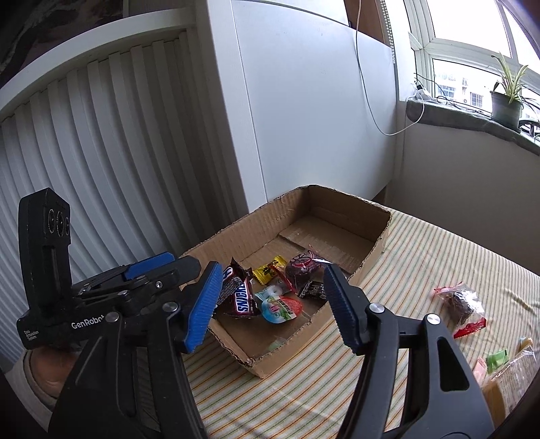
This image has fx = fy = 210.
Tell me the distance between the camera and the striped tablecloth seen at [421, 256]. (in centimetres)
24.3
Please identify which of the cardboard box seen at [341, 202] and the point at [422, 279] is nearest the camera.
point at [422, 279]
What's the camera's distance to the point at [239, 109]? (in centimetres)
22.9
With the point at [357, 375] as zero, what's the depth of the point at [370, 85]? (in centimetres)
27.3
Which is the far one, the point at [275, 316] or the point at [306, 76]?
point at [306, 76]
